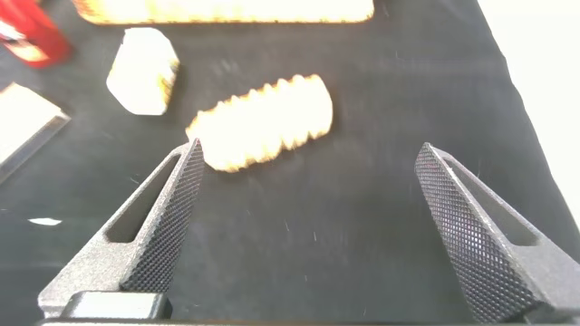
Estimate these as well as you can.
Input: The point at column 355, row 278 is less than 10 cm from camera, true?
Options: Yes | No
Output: No
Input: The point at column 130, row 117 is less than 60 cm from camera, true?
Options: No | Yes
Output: Yes
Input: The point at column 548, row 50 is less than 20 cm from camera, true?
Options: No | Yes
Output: No
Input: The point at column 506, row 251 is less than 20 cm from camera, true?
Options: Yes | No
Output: Yes
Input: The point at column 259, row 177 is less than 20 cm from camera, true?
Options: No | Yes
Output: No
